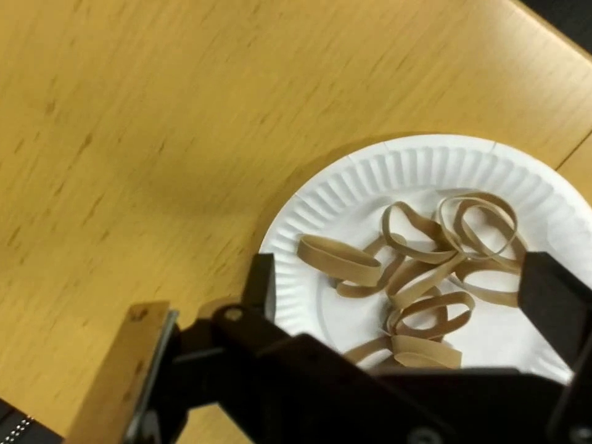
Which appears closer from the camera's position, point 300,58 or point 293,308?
point 300,58

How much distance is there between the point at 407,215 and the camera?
28.1 cm

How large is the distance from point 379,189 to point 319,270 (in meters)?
0.065

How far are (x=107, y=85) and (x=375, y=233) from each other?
193 mm

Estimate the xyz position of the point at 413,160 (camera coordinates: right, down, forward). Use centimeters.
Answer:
(6.9, -3.6, 26.4)

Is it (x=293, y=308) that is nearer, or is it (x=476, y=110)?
(x=476, y=110)

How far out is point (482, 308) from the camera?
292 mm

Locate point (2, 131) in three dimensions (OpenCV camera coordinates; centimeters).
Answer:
(-19.5, -6.1, 31.3)

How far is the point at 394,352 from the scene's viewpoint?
1.009 feet

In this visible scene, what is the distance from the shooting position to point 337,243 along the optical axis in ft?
0.961

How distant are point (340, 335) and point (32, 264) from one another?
230 millimetres

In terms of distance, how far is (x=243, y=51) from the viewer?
0.269m

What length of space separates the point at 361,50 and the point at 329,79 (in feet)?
0.079

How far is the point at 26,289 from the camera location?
0.350 meters

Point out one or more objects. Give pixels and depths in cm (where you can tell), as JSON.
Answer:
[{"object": "plate", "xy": [480, 333], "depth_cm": 29.8}, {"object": "bands", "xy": [335, 267]}]

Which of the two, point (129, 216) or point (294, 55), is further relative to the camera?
point (129, 216)

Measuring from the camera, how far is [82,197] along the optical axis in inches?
12.51

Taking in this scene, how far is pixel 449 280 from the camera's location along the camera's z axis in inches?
11.40
